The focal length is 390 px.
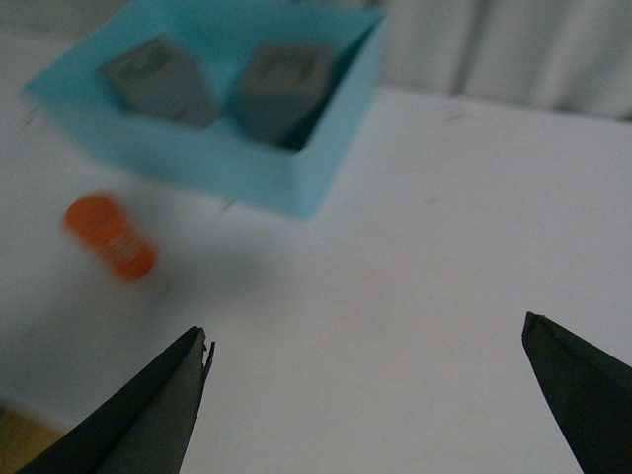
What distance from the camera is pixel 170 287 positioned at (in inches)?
15.47

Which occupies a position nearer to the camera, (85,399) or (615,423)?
(615,423)

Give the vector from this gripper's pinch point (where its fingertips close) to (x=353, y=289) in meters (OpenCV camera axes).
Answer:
(0.027, 0.024, 0.278)

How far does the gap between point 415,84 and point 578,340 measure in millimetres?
446

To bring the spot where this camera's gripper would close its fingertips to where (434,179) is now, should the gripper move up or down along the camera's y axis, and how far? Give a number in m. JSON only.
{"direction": "up", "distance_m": 0.094}

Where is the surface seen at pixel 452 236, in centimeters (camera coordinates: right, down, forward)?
(14.0, -0.5, 40.5)

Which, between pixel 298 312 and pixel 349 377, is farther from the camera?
pixel 298 312

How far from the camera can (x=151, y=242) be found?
1.398ft

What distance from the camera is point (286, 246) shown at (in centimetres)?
41.0

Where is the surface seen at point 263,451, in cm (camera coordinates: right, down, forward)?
(-4.2, 16.4, 30.5)

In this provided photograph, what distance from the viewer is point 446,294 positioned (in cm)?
36.9

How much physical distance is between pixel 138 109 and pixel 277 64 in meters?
0.161

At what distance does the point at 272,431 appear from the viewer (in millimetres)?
313

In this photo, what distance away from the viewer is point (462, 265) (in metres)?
0.385

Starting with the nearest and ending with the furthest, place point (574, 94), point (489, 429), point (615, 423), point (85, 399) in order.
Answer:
point (615, 423)
point (489, 429)
point (85, 399)
point (574, 94)

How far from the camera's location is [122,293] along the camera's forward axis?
0.394m

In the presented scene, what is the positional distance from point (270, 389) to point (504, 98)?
41.2 centimetres

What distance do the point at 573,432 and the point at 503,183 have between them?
0.401 m

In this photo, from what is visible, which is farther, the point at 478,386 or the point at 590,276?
the point at 590,276

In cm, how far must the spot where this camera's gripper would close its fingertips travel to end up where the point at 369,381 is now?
25.0

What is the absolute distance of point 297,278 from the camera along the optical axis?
0.389 metres

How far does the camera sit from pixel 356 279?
1.261ft

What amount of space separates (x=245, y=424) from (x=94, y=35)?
0.464 m

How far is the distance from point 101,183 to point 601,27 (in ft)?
1.860

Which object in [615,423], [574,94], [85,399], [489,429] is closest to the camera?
[615,423]

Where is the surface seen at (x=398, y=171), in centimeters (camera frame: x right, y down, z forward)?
(9.6, -8.2, 46.0)

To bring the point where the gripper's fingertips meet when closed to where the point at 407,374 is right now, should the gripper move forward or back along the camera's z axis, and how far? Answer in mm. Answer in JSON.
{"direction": "forward", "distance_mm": 230}
